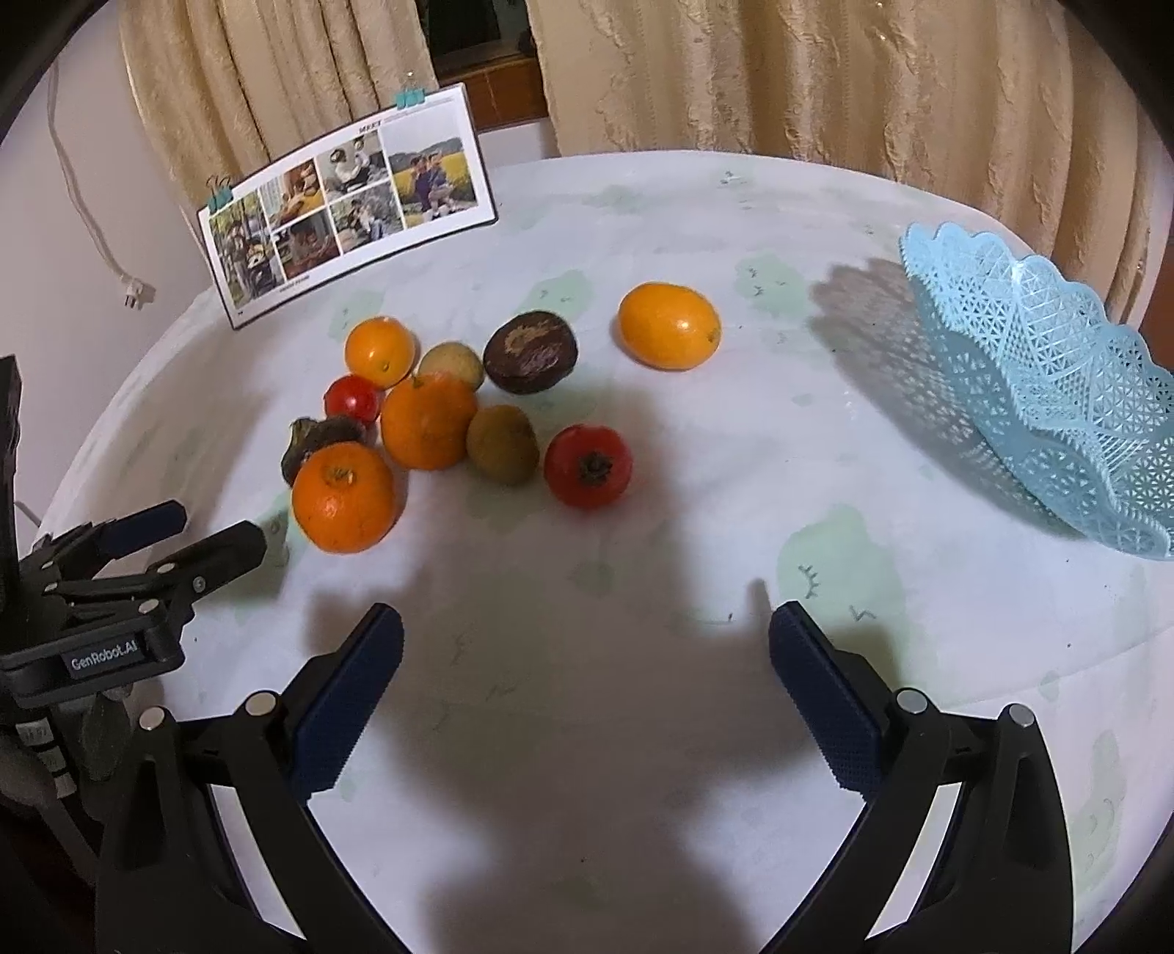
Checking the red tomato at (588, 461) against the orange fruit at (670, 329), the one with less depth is the red tomato.
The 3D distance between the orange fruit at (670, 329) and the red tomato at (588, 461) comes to 3 in.
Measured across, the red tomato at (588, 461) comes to 1 in.
